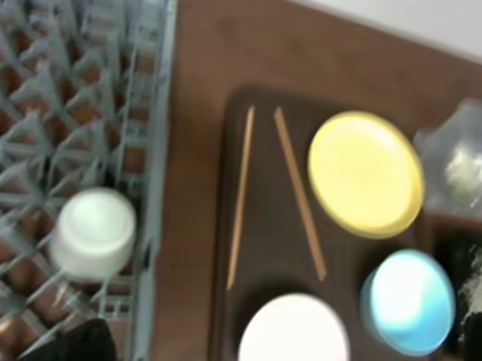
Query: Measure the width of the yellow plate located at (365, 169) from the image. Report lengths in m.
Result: approximately 0.187 meters
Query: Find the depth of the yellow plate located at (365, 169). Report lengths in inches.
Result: approximately 21.4 inches
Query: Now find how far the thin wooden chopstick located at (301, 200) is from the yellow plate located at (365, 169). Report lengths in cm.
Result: approximately 11.8 centimeters
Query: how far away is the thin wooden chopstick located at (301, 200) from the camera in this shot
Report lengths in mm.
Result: approximately 492 millimeters
